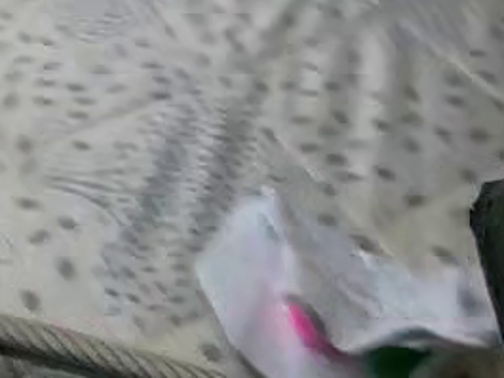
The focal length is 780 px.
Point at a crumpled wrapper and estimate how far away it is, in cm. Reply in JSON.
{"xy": [345, 314], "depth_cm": 23.1}
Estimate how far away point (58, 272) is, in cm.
27.5
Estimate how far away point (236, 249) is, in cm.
26.3
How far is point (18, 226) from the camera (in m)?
0.29
